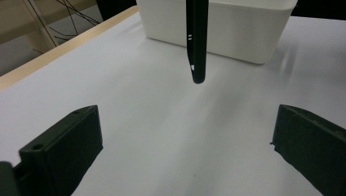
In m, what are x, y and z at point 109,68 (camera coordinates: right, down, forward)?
(-0.121, -0.057, 0.338)

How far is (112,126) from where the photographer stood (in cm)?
24.1

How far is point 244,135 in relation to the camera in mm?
219

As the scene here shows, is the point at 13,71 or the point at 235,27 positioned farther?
the point at 13,71

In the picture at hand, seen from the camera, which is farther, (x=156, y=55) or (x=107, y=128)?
(x=156, y=55)

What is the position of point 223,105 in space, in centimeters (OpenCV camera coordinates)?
(7.2, 1.1, 25.3)

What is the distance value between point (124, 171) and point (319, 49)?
0.400 m

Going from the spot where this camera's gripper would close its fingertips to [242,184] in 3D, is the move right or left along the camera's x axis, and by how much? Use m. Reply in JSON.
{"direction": "right", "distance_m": 0.061}

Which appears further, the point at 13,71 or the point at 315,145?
the point at 13,71

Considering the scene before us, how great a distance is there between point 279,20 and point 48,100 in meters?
0.369

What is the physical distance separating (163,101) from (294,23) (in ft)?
1.246

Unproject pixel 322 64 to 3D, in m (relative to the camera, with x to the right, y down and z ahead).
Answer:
(0.258, -0.059, 0.303)

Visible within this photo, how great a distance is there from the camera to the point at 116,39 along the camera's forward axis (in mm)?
417

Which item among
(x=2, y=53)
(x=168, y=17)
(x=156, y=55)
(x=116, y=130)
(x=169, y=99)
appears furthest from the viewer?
(x=2, y=53)

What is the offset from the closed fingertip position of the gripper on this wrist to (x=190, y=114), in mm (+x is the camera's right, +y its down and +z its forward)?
(15, 15, 133)

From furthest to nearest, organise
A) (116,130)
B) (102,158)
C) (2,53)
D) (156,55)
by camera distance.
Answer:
(2,53), (156,55), (116,130), (102,158)

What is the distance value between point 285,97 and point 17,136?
0.379 meters

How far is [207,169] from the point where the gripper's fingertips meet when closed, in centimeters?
10.9

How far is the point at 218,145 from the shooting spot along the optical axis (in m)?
0.211

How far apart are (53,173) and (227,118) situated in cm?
21.2

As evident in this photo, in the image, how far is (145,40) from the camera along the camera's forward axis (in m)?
0.405

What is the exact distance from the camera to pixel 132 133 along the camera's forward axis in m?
0.231

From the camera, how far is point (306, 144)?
7.4cm

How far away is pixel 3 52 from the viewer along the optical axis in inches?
68.08

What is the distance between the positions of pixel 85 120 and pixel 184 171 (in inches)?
5.72

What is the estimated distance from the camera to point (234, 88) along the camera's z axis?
0.276 metres

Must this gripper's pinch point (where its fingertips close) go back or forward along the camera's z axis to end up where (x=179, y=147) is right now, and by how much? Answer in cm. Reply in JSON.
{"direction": "forward", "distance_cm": 9.9}
